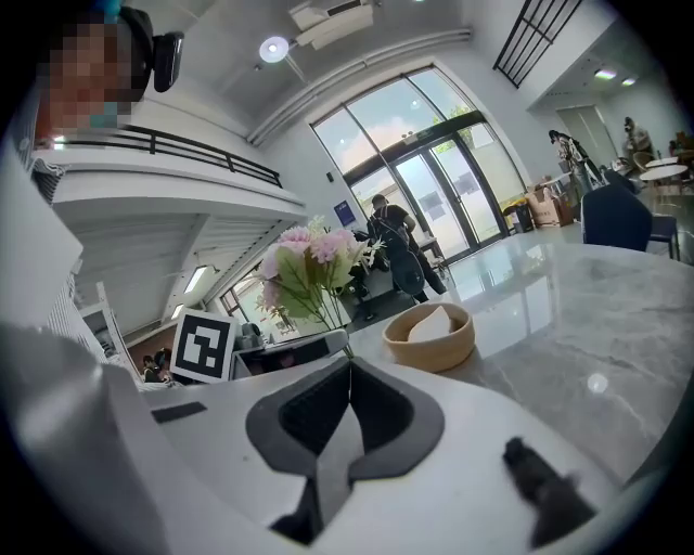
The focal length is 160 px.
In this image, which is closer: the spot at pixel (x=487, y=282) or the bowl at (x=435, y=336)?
the bowl at (x=435, y=336)
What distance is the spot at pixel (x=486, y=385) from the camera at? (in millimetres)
around 213 millimetres
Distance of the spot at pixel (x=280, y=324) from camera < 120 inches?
no
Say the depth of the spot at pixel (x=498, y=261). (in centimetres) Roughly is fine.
around 215 centimetres
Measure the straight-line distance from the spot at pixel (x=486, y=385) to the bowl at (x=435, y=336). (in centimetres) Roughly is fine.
around 14 centimetres
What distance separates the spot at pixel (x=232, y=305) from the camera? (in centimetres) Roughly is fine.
around 528 centimetres
